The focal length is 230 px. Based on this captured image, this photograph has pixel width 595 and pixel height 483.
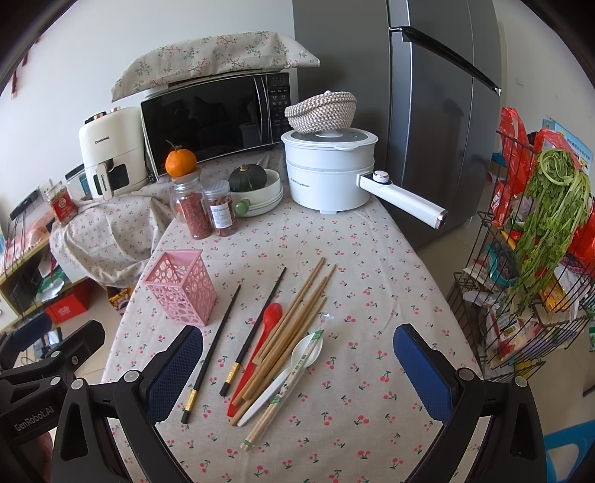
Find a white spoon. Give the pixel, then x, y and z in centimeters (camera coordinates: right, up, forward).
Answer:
(315, 355), at (2.1, -12.0, 27.6)

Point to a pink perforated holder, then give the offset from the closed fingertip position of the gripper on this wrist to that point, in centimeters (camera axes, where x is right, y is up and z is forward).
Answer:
(182, 286), offset (-15.0, 0.5, 13.7)

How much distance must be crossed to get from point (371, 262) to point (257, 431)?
0.342 meters

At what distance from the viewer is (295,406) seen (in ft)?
0.777

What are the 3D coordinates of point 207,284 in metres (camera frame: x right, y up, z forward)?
(-0.145, -0.036, 0.343)

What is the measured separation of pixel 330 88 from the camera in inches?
25.00

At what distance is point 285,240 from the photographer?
0.479 meters

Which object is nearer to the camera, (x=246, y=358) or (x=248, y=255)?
(x=246, y=358)

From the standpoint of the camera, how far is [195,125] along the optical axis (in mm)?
513

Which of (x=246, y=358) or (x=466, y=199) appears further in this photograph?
(x=466, y=199)

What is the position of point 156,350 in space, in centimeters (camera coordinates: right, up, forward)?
(-22.7, -14.2, 29.2)

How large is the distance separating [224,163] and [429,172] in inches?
25.81

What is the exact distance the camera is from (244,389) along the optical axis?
248 millimetres

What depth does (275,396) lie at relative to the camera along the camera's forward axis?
0.245 meters

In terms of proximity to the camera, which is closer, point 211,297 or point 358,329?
point 358,329

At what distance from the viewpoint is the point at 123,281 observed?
2.055ft

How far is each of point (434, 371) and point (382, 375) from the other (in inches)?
8.80

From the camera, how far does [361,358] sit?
28.0 cm

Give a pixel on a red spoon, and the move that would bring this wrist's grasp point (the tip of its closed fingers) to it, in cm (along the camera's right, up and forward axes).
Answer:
(271, 315), offset (-4.3, -4.4, 20.5)

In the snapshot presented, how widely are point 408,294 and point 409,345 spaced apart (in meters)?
0.297
